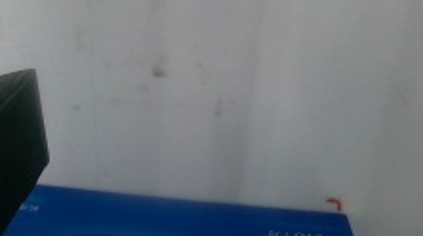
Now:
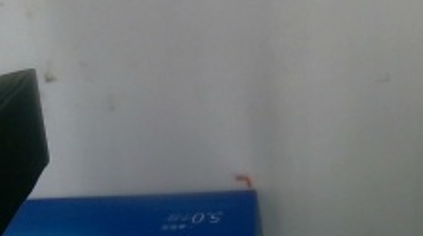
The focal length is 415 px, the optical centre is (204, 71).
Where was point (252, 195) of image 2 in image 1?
[344, 219]
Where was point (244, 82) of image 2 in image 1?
[362, 109]
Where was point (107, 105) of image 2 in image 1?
[214, 110]
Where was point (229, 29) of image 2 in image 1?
[361, 55]
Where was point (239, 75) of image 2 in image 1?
[358, 101]
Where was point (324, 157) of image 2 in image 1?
[421, 192]
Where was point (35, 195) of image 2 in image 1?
[111, 188]
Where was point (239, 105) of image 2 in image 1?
[350, 130]
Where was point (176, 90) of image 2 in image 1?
[290, 106]
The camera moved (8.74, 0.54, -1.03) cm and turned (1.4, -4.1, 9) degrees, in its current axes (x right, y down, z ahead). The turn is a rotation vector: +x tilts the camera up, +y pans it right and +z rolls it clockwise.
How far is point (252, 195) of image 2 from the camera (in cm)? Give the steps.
Same point in image 1: (344, 219)
Lens distortion: small
Corrected for the turn = (344, 219) rotated by (-1.4, 4.1, -9) degrees = (403, 208)
Disparity in x = 403 − 252 = 151 px
Pixels from centre = 403 − 204 = 199 px
Depth = (focal length × move right − pixels from centre × move ahead) / disparity = (415 × 8.74 − 199 × (-1.03)) / 151 = (3627.1 − (-204.97)) / 151 = 3832.07 / 151 = 25.4 cm
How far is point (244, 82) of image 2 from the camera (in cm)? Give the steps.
Same point in image 1: (362, 109)
Lens distortion: small
Corrected for the turn = (362, 109) rotated by (-1.4, 4.1, -9) degrees = (402, 92)
Disparity in x = 402 − 244 = 158 px
Pixels from centre = 402 − 204 = 198 px
Depth = (focal length × move right − pixels from centre × move ahead) / disparity = (415 × 8.74 − 198 × (-1.03)) / 158 = (3627.1 − (-203.94)) / 158 = 3831.04 / 158 = 24.2 cm
